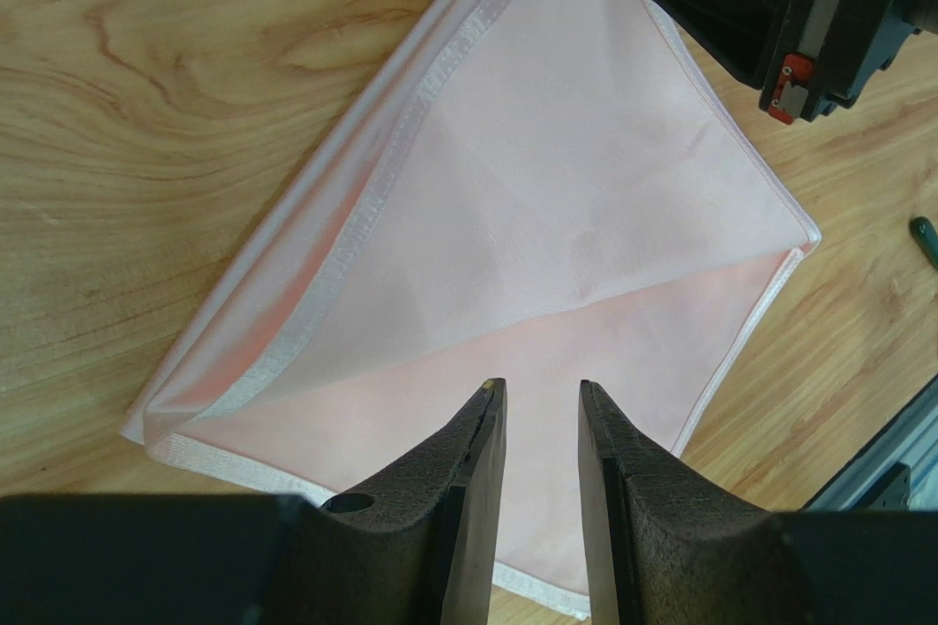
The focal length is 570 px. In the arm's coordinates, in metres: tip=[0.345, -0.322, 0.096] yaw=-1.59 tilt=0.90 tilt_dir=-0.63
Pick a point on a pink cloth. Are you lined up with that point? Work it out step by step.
Pink cloth: at (538, 230)
Going straight down, the gripper lands at: (412, 340)
Offset right in the image: about 0.056 m
Offset up in the image: about 0.040 m
Image right, in the arm's axes = (cos(yaw), sin(yaw)) = (cos(-1.59), sin(-1.59)) = (-0.019, -1.000)
Image up, in the arm's axes = (-sin(yaw), cos(yaw)) = (1.000, -0.019)
Move = offset right * image right + offset up * image up = 0.056 * (-0.019, -1.000) + 0.040 * (1.000, -0.019) = (0.039, -0.057) m
New position = tip + move = (0.345, -0.322) + (0.039, -0.057) = (0.384, -0.379) m
Distance to move = sqrt(0.039^2 + (-0.057)^2) = 0.069 m
Lined up (within 0.02 m)? 0.069 >= 0.02, so no
